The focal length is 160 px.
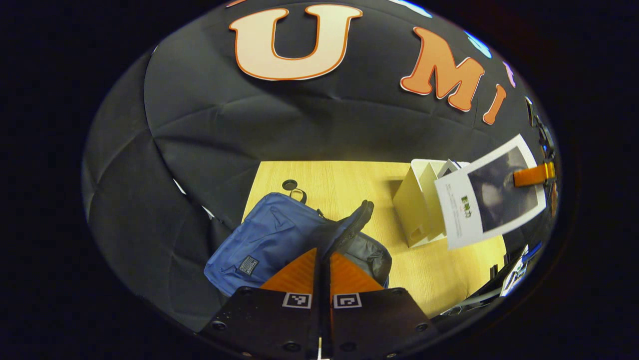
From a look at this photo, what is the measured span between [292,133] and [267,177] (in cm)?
22.0

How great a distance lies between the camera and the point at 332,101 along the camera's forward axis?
409 mm

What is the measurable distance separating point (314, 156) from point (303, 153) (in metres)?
0.052

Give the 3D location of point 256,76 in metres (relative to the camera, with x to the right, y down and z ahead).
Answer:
(-0.167, -0.329, 0.312)

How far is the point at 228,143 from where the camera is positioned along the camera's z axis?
496 millimetres

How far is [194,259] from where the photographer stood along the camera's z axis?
0.440 m

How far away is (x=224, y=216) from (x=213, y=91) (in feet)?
2.371

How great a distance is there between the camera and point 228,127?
1.453 feet

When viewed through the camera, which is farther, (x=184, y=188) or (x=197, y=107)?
(x=184, y=188)

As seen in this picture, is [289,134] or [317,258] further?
[289,134]

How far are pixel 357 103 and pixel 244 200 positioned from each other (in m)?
0.699

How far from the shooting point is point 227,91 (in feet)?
1.086

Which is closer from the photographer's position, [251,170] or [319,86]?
[319,86]

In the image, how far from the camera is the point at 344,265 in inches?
4.17

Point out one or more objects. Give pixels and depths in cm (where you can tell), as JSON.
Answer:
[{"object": "white bookshelf", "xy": [417, 202], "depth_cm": 40.1}, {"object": "wooden table", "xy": [349, 180], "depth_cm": 61.1}, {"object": "white-covered book", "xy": [491, 192]}, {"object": "blue schoolbag", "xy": [269, 237], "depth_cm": 33.5}]

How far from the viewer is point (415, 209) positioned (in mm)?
407

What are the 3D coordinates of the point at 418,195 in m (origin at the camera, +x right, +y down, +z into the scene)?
(0.284, 0.036, 0.394)

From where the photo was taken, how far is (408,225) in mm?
442
